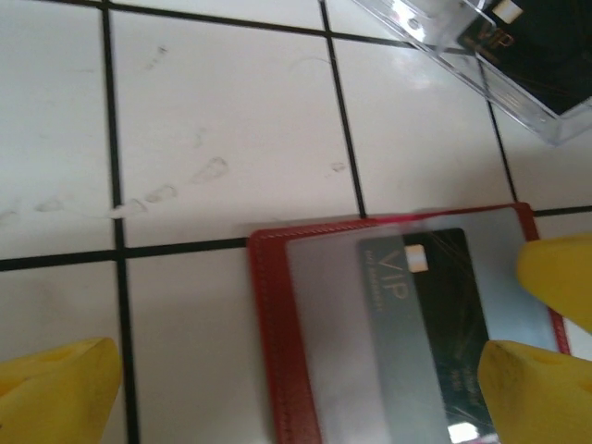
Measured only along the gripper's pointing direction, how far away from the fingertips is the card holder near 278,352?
0.029 m
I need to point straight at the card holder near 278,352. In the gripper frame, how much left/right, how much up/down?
left 0.007 m / down 0.028 m
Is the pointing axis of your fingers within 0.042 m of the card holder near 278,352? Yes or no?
yes
